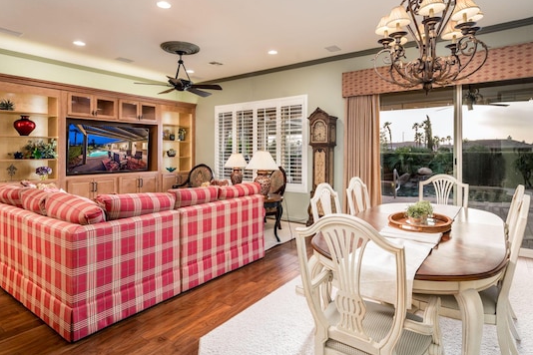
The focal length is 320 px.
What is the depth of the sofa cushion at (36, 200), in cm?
272.3
